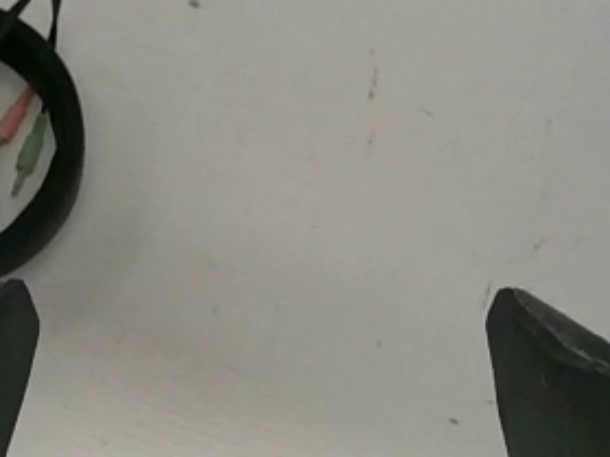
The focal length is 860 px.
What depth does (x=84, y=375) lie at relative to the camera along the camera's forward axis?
39.5 centimetres

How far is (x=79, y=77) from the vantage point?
1.491 ft

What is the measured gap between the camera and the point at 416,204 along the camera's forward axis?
463 millimetres

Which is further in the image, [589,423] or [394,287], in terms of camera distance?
[394,287]

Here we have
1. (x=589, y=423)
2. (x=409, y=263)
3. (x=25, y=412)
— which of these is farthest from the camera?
(x=409, y=263)

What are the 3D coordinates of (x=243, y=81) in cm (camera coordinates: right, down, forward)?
(-3.4, -8.1, 47.2)

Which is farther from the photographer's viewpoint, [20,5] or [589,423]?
[20,5]

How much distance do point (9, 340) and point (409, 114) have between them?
368 mm

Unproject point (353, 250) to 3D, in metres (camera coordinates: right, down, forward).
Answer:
(0.025, 0.011, 0.445)

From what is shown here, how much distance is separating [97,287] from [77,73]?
0.12 m

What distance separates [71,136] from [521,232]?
0.794 ft

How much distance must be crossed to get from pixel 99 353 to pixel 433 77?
24.5 cm

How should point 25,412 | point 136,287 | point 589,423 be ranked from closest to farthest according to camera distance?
point 589,423 < point 25,412 < point 136,287

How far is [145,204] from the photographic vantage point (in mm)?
433

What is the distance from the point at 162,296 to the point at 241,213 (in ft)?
0.20

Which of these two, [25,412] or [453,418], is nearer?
[25,412]

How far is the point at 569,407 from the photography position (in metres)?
0.11

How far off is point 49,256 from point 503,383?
313 mm

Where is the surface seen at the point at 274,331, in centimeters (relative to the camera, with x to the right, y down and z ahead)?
(-1.5, 5.0, 42.0)

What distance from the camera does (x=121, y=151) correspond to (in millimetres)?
442

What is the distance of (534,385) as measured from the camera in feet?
0.42

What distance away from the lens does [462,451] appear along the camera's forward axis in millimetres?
415

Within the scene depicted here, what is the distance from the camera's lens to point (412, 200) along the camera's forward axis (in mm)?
463
